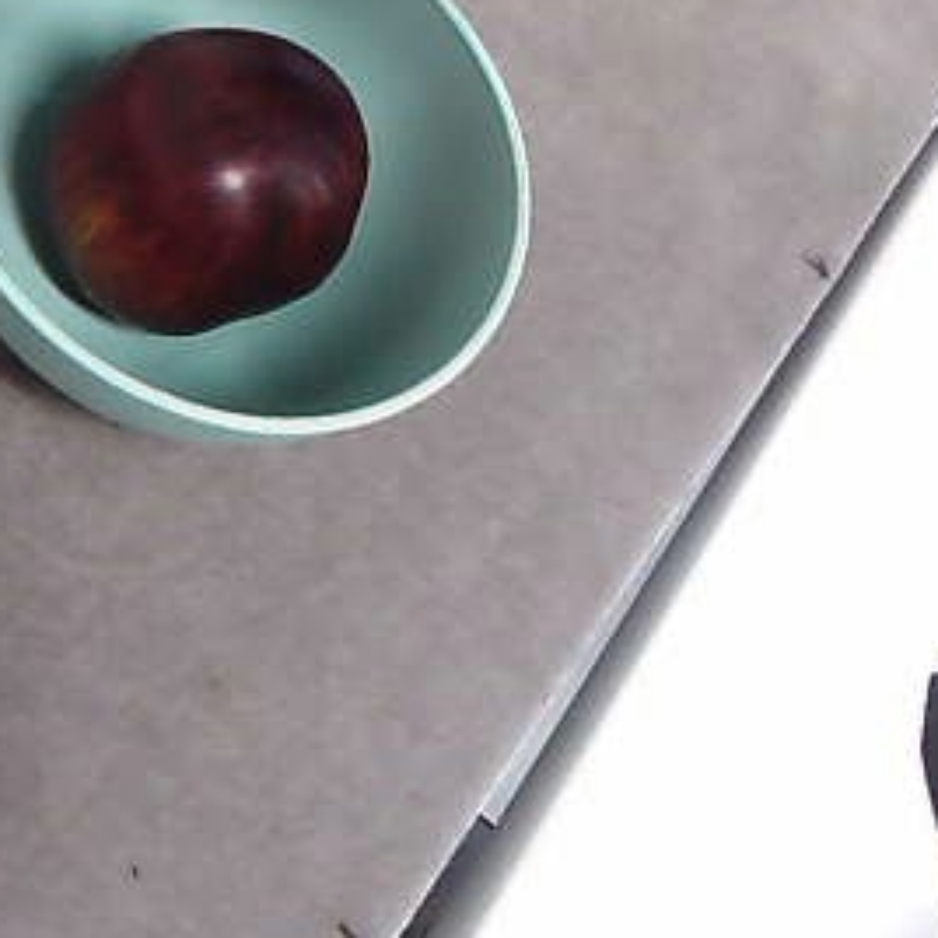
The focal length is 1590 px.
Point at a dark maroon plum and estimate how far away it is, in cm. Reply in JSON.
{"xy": [204, 169], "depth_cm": 28.9}
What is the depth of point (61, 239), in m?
0.313
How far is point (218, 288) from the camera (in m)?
0.300
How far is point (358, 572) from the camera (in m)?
0.339
